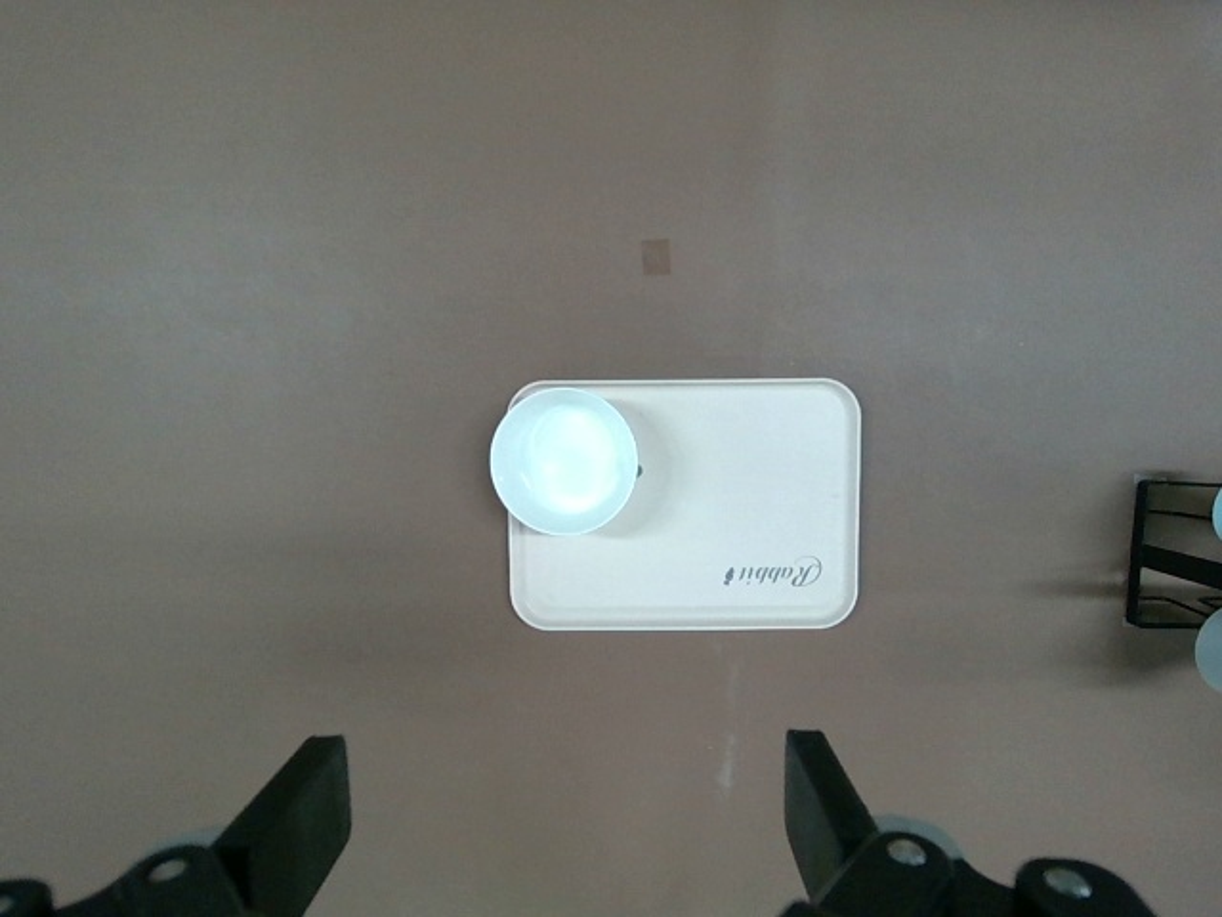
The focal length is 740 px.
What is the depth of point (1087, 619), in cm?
65.7
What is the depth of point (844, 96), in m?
0.622
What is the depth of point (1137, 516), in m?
0.647
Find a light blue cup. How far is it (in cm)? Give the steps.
Position in the image: (562, 459)
Edge pixels: (491, 461), (636, 461)
Size in pixels = 636 − 491 = 145 px
True size ≈ 11.9 cm
Distance from the camera = focal length × true size ÷ size in pixels = 740 × 11.9 ÷ 145 = 60.7 cm
